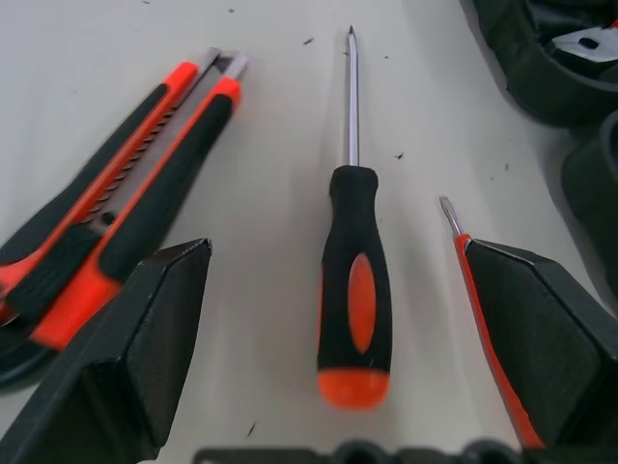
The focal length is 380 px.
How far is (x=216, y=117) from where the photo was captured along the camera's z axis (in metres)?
0.144

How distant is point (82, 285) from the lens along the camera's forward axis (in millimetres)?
105

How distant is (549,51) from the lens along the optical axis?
16.6 centimetres

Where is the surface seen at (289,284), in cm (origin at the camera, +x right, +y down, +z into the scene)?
(-0.6, 1.7, 12.8)

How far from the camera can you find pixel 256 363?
0.380ft

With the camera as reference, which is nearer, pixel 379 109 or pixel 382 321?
pixel 382 321

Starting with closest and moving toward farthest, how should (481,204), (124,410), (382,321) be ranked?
(124,410)
(382,321)
(481,204)

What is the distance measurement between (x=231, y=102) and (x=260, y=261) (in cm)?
6.5

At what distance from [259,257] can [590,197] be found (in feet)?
0.405

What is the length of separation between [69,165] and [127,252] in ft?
0.151

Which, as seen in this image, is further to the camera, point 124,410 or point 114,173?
point 114,173

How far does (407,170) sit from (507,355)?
9.1cm

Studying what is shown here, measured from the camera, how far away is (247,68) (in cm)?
16.6

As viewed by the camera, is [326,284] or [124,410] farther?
[326,284]

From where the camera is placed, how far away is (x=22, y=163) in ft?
0.422

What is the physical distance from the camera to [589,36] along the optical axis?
174 mm

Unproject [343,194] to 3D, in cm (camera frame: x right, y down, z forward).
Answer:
(1.3, -1.4, 13.6)

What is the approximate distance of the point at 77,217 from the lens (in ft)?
0.388

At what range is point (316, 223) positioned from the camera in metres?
0.140

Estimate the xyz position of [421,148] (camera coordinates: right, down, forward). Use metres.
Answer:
(0.048, -0.036, 0.160)

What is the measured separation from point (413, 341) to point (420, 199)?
0.181ft

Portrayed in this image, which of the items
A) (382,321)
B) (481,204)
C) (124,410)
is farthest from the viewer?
(481,204)
